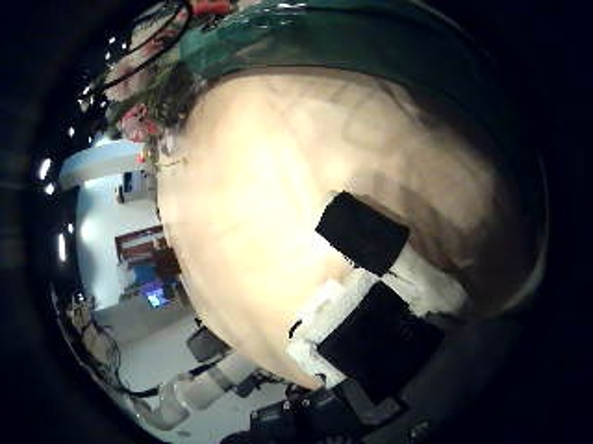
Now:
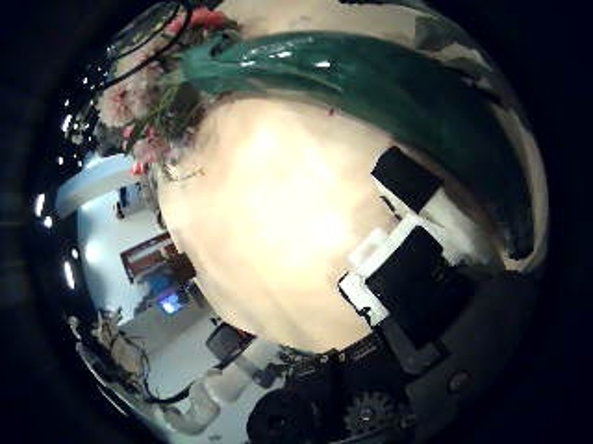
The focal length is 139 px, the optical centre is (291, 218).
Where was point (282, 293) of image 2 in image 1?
[256, 317]
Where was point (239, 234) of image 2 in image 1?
[214, 239]
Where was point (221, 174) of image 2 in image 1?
[202, 166]
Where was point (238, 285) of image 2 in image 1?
[214, 295]
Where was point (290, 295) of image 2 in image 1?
[264, 321]
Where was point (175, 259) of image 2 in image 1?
[164, 253]
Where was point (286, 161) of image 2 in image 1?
[268, 148]
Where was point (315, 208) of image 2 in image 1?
[302, 218]
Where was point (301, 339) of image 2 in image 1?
[276, 365]
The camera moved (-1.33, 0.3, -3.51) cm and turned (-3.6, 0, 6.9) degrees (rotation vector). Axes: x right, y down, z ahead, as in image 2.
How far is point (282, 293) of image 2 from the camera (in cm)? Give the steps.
Match in image 1: (256, 317)
Lens distortion: too large to triangulate
Estimated depth ≈ 16.8 cm
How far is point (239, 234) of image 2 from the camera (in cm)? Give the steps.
Match in image 1: (214, 239)
Lens distortion: too large to triangulate
Estimated depth ≈ 17.5 cm
